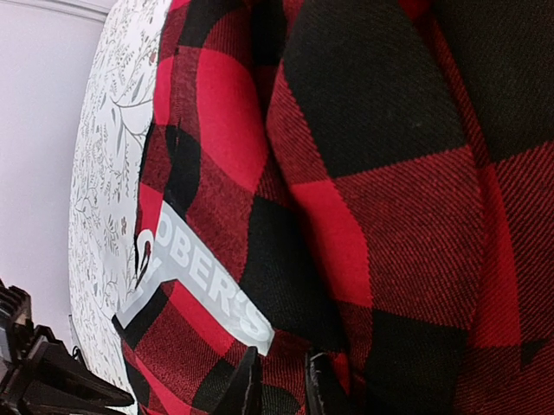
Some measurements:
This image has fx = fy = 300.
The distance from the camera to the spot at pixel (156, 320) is 4.9 inches.
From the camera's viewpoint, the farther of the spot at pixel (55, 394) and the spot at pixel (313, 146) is the spot at pixel (55, 394).
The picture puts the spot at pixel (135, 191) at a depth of 8.6 inches.
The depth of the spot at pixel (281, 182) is 3.2 inches.
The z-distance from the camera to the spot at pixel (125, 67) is 10.8 inches.
